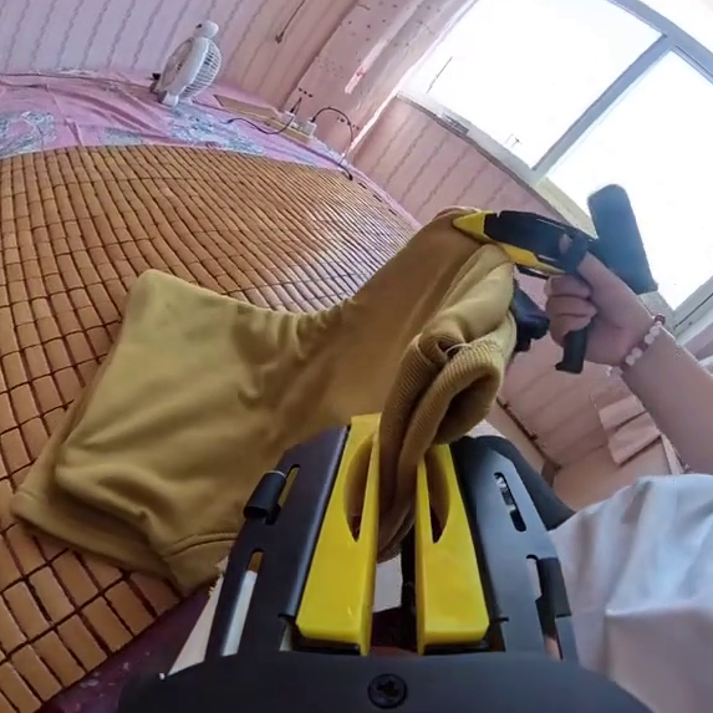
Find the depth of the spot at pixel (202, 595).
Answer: Around 20.4 centimetres.
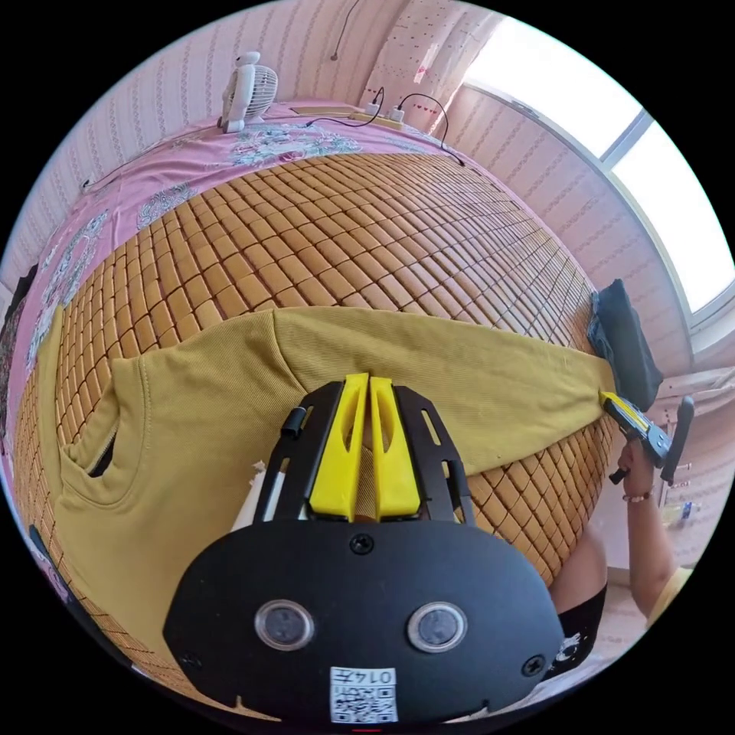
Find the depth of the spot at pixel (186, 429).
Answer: Around 13.1 centimetres.
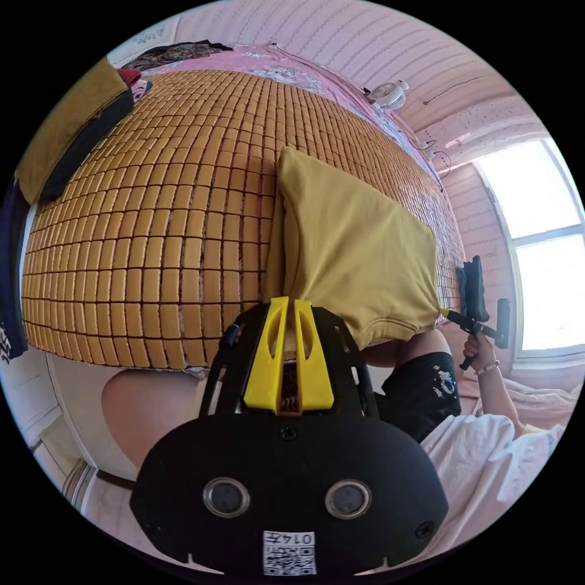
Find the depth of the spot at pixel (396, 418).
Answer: Around 25.8 centimetres.
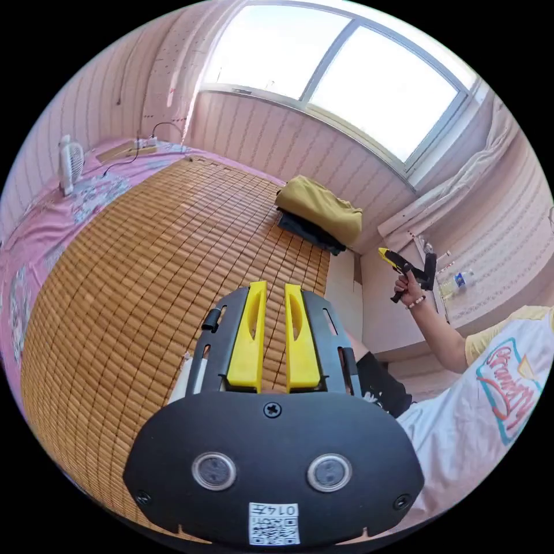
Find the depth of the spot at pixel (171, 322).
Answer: Around 27.3 centimetres.
